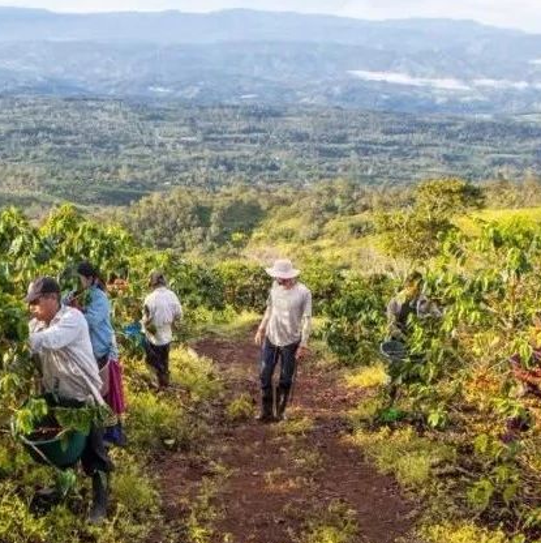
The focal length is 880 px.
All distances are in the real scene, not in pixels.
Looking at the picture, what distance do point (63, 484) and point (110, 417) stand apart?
0.61m

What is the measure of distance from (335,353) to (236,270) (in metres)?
14.9

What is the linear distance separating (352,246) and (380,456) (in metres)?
56.1

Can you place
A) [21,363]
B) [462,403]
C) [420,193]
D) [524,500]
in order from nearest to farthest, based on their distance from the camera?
[21,363] → [524,500] → [462,403] → [420,193]

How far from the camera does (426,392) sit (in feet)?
24.0

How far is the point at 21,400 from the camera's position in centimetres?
542

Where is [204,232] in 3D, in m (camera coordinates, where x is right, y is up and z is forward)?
(-5.84, 3.38, 76.90)

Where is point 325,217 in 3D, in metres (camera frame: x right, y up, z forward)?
(4.91, 4.91, 79.63)

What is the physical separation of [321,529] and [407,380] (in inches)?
89.9

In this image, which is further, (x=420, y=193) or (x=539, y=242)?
(x=420, y=193)

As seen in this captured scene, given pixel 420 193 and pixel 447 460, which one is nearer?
pixel 447 460

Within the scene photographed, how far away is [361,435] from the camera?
326 inches

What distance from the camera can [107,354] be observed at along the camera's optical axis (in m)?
6.15

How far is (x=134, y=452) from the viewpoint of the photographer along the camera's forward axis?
23.4 feet

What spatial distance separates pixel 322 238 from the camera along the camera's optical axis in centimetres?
7090

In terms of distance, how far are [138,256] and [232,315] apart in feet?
33.2

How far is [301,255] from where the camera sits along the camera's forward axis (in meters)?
60.0

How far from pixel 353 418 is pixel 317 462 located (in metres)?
1.53

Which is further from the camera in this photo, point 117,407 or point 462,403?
point 462,403

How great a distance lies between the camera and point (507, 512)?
619 centimetres

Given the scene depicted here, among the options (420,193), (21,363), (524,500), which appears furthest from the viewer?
(420,193)

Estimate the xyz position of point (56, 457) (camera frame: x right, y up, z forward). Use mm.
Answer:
(-1303, -1128, 5386)

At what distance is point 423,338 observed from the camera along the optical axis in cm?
734
